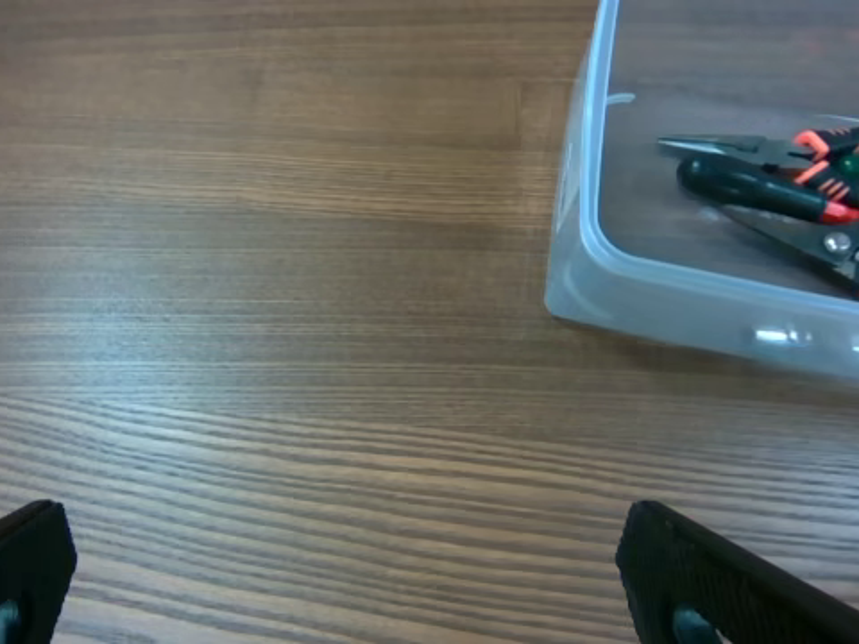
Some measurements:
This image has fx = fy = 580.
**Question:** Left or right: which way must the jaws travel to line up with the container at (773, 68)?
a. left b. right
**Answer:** b.

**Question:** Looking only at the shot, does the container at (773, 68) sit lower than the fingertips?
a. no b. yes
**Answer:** a.

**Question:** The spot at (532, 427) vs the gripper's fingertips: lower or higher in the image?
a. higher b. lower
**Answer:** a.

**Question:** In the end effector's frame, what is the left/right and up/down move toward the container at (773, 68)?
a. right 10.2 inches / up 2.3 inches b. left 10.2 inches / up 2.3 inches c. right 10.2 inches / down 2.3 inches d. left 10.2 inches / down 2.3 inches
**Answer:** a.

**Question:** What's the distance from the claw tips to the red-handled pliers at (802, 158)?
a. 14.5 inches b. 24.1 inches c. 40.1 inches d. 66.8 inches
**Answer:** a.

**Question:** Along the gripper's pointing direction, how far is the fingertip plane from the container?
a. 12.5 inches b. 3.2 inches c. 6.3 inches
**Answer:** a.

